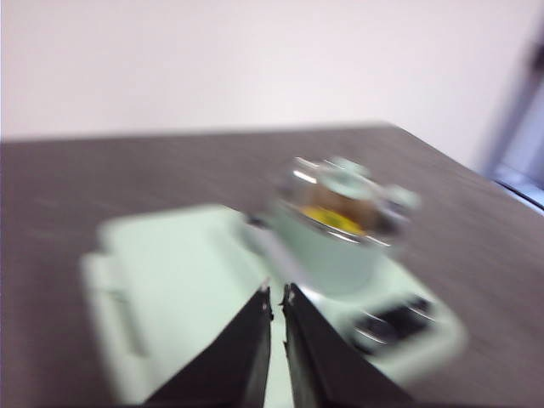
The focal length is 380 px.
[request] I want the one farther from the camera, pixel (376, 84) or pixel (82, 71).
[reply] pixel (376, 84)
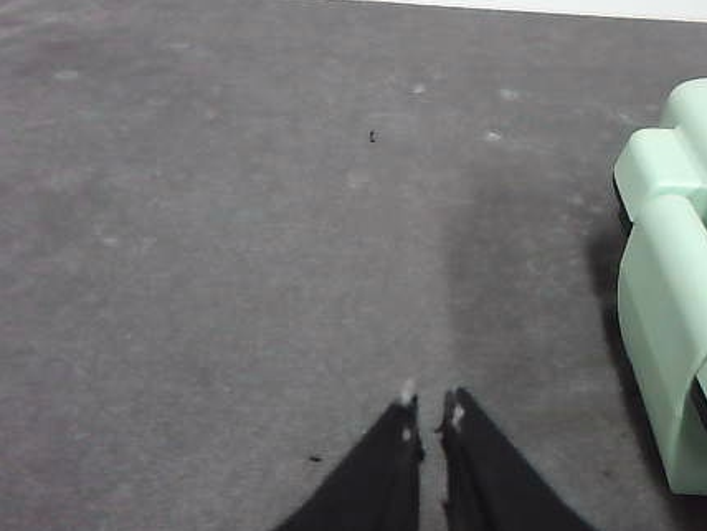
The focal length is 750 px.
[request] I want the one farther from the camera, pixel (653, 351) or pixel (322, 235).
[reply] pixel (322, 235)
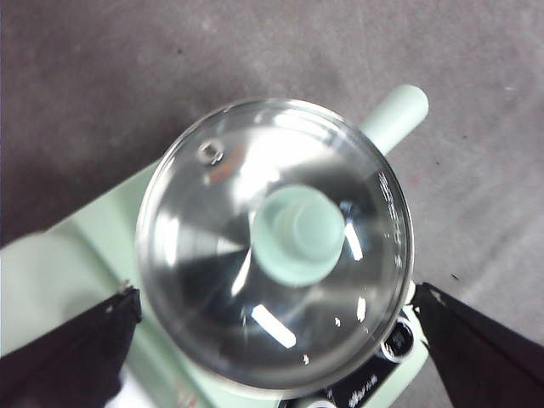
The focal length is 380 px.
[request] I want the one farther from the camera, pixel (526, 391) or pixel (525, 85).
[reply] pixel (525, 85)
